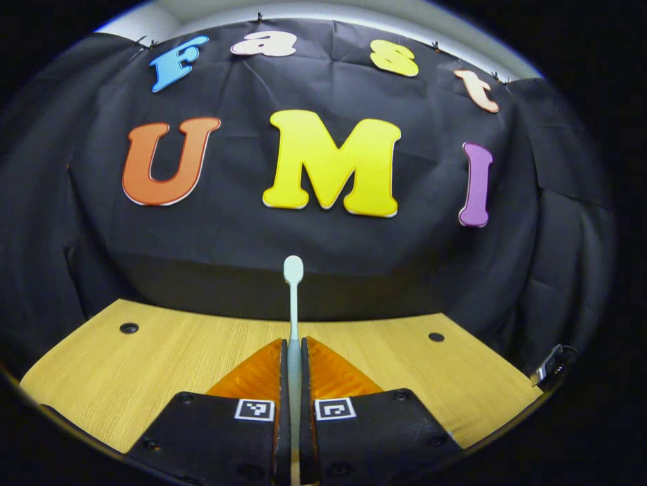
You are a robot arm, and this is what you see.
i need the depth for the point at (x=390, y=149)
A. 57.4cm B. 37.9cm
A. 57.4cm

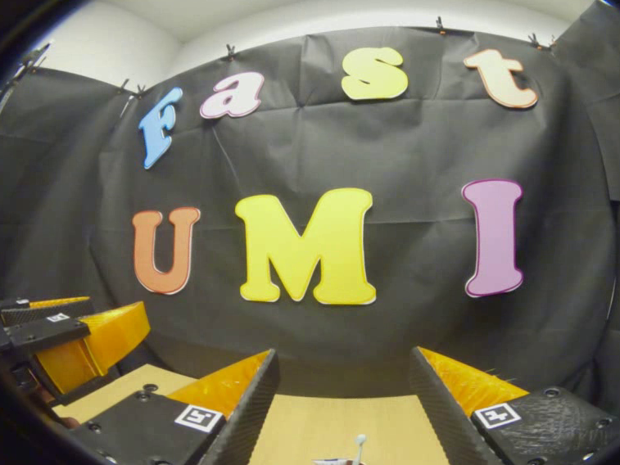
i need the depth for the point at (x=400, y=59)
A. 108.4cm B. 35.4cm C. 189.5cm D. 62.0cm
D. 62.0cm

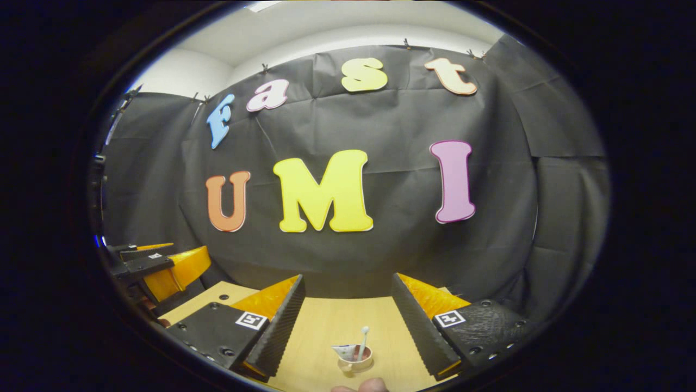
i need the depth for the point at (x=472, y=92)
A. 24.4cm B. 46.6cm
B. 46.6cm

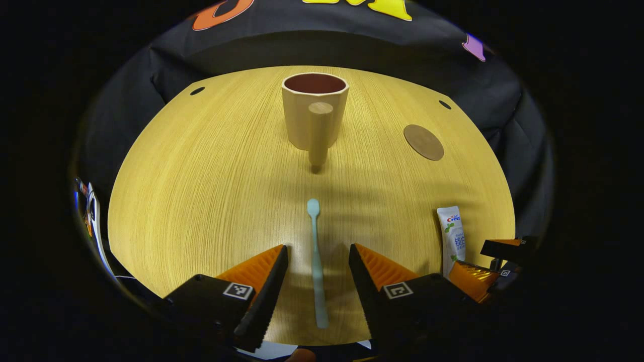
i need the depth for the point at (x=277, y=119)
A. 10.7cm B. 23.8cm C. 15.9cm
B. 23.8cm

